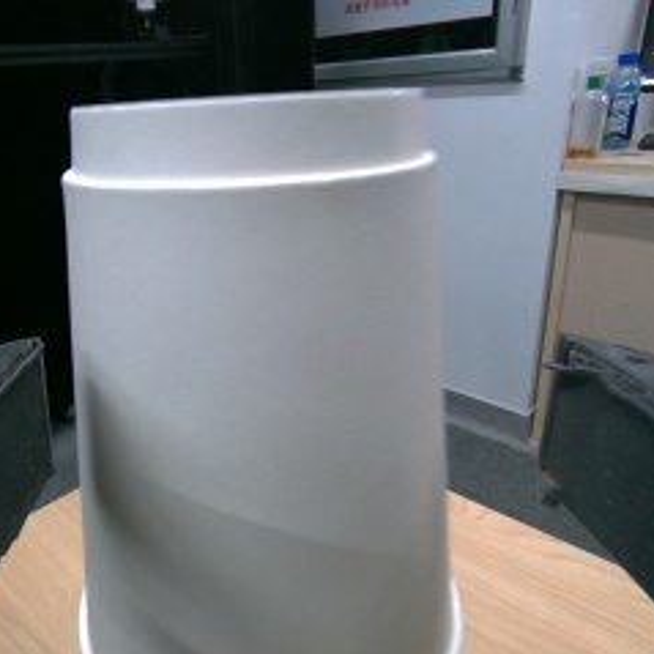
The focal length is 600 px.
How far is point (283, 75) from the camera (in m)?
1.428
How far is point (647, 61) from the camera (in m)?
1.494
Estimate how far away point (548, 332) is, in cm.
148.6
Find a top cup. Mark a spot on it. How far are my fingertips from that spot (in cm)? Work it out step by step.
Where the fingertips would meet: pixel (292, 362), depth ≈ 11.2 cm
Top cup: pixel (261, 398), depth ≈ 8.5 cm
Forward = object depth − fingertip depth = 8.5 − 11.2 = -2.7 cm
Right of the fingertips ≈ -0.7 cm
Down from the fingertips ≈ 0.3 cm
Distance = √(forward² + right² + down²) = √((-2.7)² + (-0.7)² + 0.3²) = 2.8 cm
